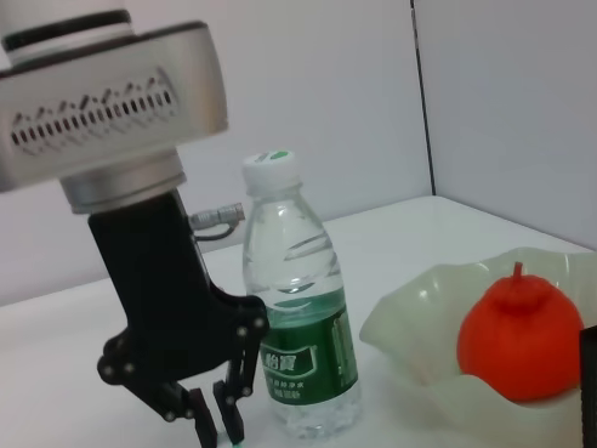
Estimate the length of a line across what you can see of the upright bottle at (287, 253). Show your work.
Actual span ≈ 17.9 cm
Edge pixels: (266, 153), (326, 436)
Span in the image = √((326 - 266)² + (436 - 153)²) = 289 px
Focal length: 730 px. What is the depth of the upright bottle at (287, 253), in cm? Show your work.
Distance = focal length · actual span / span in the image = 730 · 17.9 / 289 = 45.2 cm
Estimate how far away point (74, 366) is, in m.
0.62
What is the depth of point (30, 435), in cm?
52.5
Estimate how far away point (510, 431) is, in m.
0.42
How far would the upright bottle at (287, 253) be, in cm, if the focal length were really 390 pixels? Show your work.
Distance = focal length · actual span / span in the image = 390 · 17.9 / 289 = 24.2 cm
